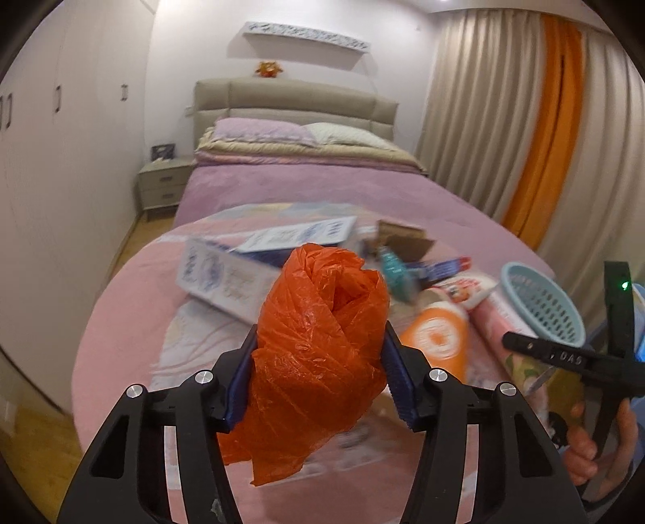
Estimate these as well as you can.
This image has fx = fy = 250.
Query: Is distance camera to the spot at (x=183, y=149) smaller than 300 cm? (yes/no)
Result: yes
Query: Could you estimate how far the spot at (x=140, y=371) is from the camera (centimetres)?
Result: 16.2 cm
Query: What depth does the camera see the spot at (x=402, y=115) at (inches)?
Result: 87.6 in
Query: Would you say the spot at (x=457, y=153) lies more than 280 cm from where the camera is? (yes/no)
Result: no
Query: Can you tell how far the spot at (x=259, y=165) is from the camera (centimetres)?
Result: 135.6 cm
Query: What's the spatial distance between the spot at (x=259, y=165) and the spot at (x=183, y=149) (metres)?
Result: 1.051 m
